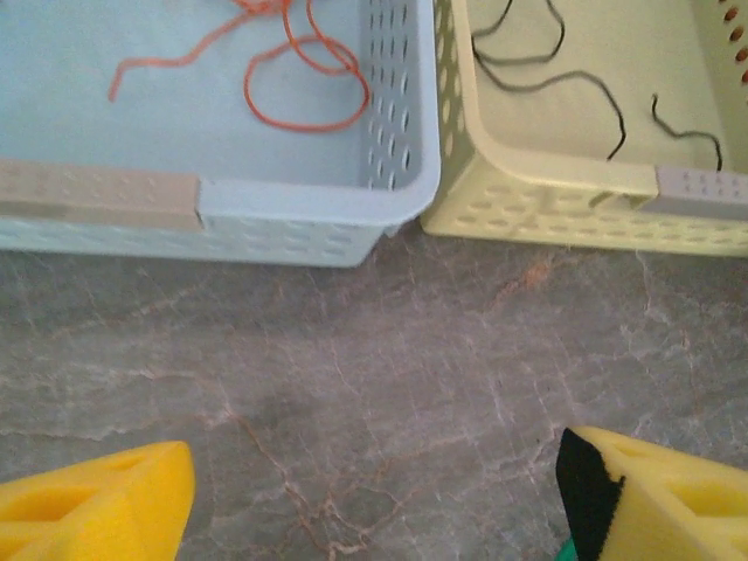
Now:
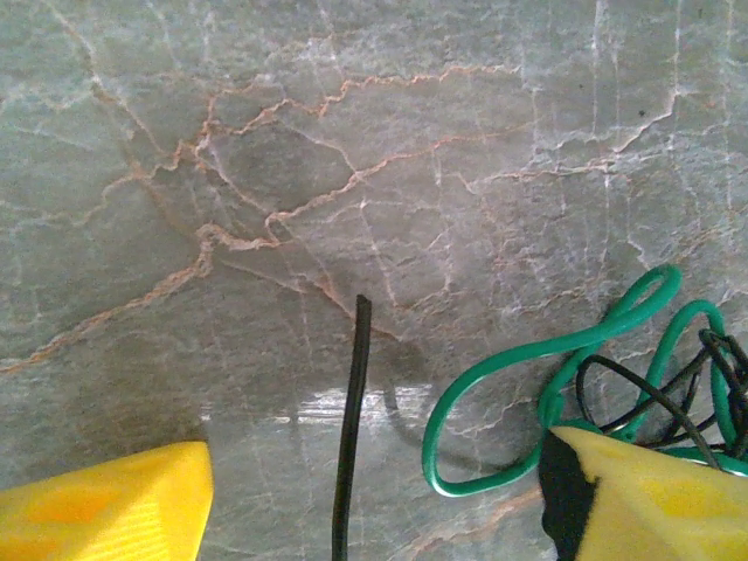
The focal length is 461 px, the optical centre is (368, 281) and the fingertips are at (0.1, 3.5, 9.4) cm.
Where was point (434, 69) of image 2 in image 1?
[425, 446]
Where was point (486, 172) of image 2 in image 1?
[463, 488]
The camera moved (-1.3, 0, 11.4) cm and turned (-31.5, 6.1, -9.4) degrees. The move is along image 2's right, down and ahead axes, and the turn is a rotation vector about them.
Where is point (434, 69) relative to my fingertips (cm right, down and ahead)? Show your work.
In image 1: (425, 446)
Lens distortion: small
Corrected for the turn = (425, 446) rotated by (31.5, -6.1, 9.4) degrees = (368, 188)
Shift in y = 188 − 69 = 119 px
Pixels from centre = 188 − 281 = -93 px
Depth = (focal length × move down − pixels from centre × move ahead) ÷ shift = (461 × 0 − (-93) × 11.4) ÷ 119 = (0 − (-1060.2)) ÷ 119 = 1060.2 ÷ 119 = 8.9 cm
Right of the camera = (x − centre x) × depth ÷ focal length = (434 − 368) × 8.9 ÷ 461 = 1.3 cm
Down from the camera = (y − centre y) × depth ÷ focal length = (69 − 281) × 8.9 ÷ 461 = -4.1 cm
From the fingertips = (right, down, depth) − fingertips = (1.3, -4.1, 8.9) − (0.1, 3.5, 9.4) = (1.2, -7.6, -0.5) cm
Between the fingers? no
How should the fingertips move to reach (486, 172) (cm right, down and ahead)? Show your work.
In image 1: (463, 488)
Lens distortion: small
Corrected for the turn = (463, 488) rotated by (31.5, -6.1, 9.4) degrees = (394, 229)
Shift in x = 394 − 486 = -92 px
Pixels from centre = 394 − 368 = 26 px
Depth = (focal length × move right − pixels from centre × move ahead) ÷ shift = (461 × (-1.3) − 26 × 11.4) ÷ (-92) = (-599.3 − 296.4) ÷ (-92) = -895.7 ÷ (-92) = 9.7 cm
Right of the camera = (x − centre x) × depth ÷ focal length = (486 − 368) × 9.7 ÷ 461 = 2.5 cm
Down from the camera = (y − centre y) × depth ÷ focal length = (172 − 281) × 9.7 ÷ 461 = -2.3 cm
From the fingertips = (right, down, depth) − fingertips = (2.5, -2.3, 9.7) − (0.1, 3.5, 9.4) = (2.4, -5.8, 0.3) cm
Between the fingers? no
